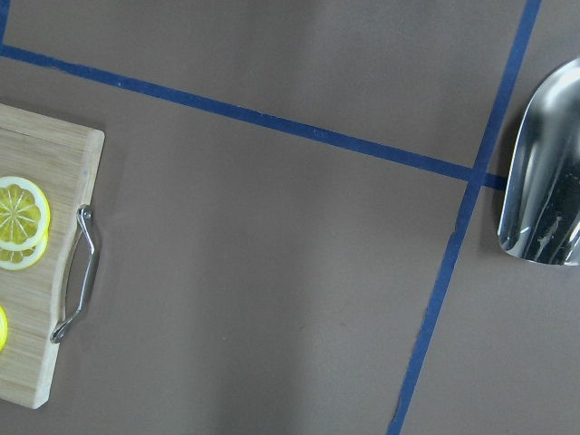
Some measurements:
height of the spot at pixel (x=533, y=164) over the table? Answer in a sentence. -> Relative to the table, the height of the spot at pixel (x=533, y=164) is 0.8 in.
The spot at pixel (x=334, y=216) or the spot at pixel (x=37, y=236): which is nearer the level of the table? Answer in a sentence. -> The one that's lower is the spot at pixel (x=334, y=216).
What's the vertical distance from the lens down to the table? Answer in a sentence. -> The camera is 12.8 in above the table.
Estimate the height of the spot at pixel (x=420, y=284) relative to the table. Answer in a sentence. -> The spot at pixel (x=420, y=284) is 0.0 in above the table.
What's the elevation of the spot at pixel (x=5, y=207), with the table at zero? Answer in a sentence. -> The spot at pixel (x=5, y=207) is 0.9 in above the table.
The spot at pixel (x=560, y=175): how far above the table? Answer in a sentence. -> Measured up from the table, the spot at pixel (x=560, y=175) is at 0.9 in.
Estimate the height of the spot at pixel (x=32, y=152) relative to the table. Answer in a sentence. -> Measured up from the table, the spot at pixel (x=32, y=152) is at 0.7 in.
